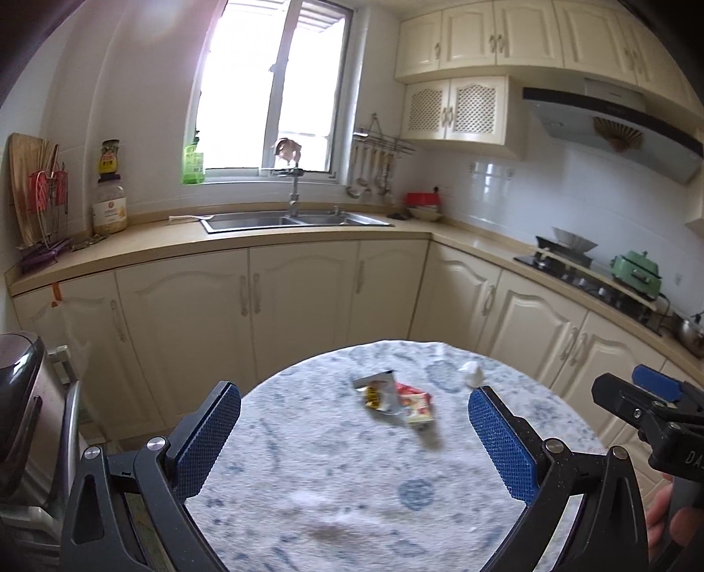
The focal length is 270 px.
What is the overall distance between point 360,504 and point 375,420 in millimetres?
118

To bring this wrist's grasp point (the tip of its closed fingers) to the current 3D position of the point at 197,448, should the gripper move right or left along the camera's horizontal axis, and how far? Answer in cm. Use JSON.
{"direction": "left", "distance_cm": 5.2}

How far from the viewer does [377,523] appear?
0.20 metres

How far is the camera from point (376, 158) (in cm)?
170.5

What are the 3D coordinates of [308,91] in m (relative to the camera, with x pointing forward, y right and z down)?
(1.364, -0.279, -1.334)

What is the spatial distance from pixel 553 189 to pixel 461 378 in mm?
1492

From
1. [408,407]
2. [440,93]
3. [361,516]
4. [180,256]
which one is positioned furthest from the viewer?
[440,93]

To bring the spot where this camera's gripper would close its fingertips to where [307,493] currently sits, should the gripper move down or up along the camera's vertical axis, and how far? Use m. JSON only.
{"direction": "down", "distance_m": 0.139}

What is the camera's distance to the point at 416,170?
1904mm

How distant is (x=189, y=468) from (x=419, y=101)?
207.7cm

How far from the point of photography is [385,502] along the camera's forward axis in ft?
0.74

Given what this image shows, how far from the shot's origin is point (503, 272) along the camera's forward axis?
111.9cm

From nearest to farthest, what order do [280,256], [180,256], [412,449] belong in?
[412,449] < [180,256] < [280,256]

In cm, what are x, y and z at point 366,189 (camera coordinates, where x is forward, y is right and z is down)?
(177.0, 8.8, -78.6)

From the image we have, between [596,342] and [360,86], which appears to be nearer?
[596,342]

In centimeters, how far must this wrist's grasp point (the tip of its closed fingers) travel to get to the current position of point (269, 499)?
18.0

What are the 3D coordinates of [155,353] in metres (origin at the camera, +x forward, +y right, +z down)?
(0.859, -0.731, 0.167)

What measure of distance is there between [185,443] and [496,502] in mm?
302

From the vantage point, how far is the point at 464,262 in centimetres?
127.2

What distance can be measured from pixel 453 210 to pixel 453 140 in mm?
542

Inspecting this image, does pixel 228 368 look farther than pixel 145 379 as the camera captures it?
Yes

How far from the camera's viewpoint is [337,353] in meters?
0.45

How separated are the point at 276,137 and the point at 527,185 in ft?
4.96

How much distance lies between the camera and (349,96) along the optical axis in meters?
1.46

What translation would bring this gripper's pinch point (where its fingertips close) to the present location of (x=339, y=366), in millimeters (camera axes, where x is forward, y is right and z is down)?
(286, -21, 53)

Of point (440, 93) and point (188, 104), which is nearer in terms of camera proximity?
point (188, 104)

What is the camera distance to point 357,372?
1.352 ft
